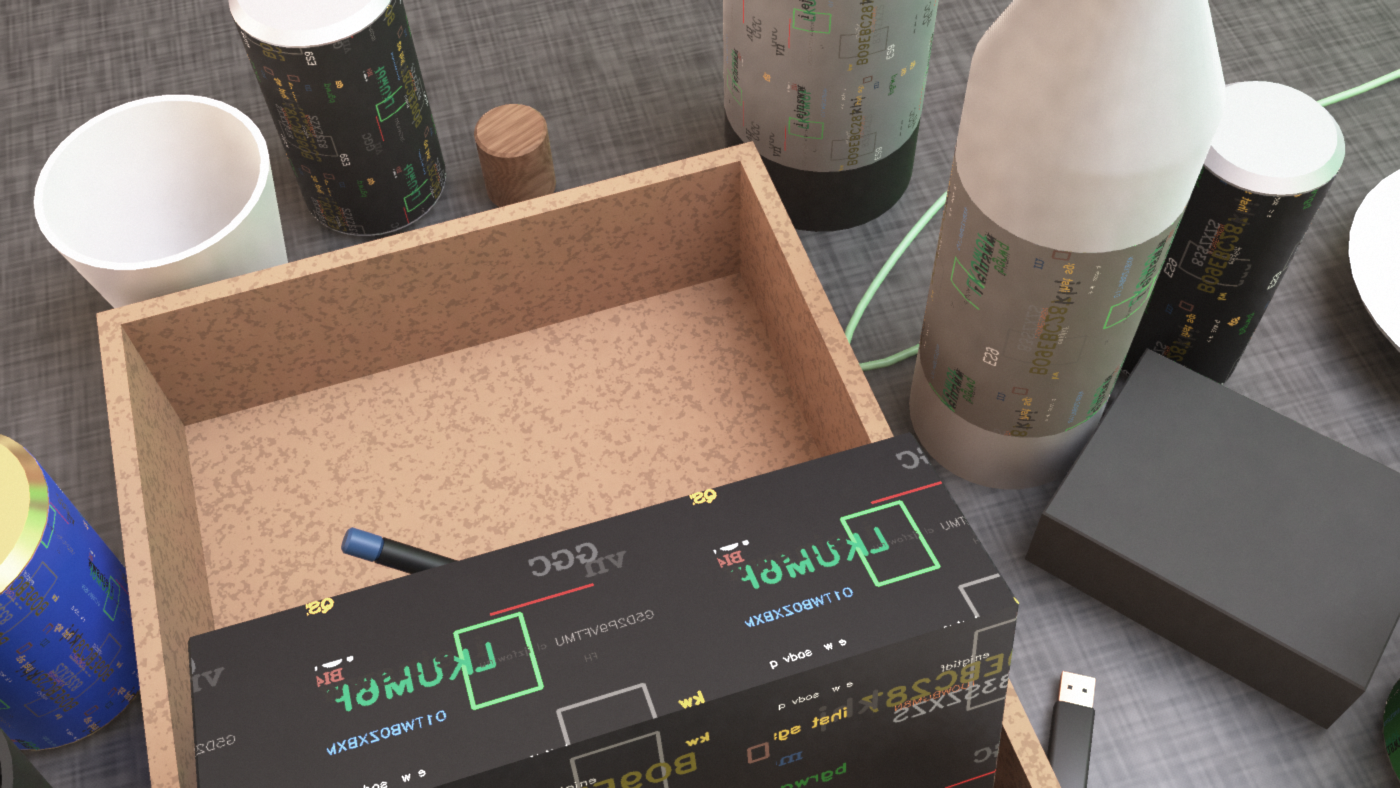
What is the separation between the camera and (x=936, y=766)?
36.8 cm

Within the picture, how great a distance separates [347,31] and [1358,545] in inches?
16.53

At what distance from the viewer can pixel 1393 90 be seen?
2.219ft

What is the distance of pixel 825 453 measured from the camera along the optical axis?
1.840 ft

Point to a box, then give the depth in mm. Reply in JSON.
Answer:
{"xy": [1233, 537], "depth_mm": 506}

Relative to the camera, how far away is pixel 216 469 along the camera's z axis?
573 millimetres

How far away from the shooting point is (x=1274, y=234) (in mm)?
492

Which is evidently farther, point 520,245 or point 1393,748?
point 520,245

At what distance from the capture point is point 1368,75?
0.682 meters

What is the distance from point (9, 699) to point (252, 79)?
344mm

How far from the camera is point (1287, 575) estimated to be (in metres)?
0.497

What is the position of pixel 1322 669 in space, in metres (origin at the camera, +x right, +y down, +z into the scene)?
(0.212, 0.094, 0.480)

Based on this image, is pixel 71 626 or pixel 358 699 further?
pixel 71 626

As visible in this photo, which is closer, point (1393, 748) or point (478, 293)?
point (1393, 748)

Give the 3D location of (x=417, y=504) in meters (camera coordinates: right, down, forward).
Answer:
(-0.112, 0.044, 0.562)

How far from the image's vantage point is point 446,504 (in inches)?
22.11

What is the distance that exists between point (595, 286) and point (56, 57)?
326mm

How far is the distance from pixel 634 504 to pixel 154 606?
0.601 ft

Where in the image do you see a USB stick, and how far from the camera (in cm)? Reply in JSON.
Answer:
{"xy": [1072, 730], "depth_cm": 50.0}
